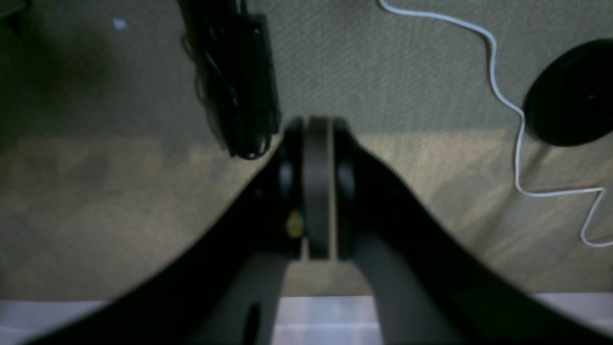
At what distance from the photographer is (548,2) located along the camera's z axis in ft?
1.740

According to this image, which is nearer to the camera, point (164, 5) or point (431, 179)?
point (164, 5)

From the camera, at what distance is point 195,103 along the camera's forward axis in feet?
2.147

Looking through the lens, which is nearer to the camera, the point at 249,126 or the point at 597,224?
the point at 249,126

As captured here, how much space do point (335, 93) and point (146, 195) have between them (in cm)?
49.1

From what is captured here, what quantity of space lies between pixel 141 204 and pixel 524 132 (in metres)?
0.865

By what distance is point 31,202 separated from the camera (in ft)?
2.617

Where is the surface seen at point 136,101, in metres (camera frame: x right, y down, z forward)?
(-0.319, -0.133, 0.653)

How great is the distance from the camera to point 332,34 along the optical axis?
0.566 metres

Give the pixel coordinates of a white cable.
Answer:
(494, 70)

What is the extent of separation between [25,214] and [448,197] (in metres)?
0.991

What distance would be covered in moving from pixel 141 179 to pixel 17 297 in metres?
0.623

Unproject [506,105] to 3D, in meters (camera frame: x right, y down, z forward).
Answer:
(0.401, -0.134, 0.644)

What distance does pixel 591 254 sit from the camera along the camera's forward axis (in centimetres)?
92.5

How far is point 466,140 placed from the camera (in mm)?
692

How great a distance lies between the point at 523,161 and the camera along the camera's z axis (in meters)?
0.726

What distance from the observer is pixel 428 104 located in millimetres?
644
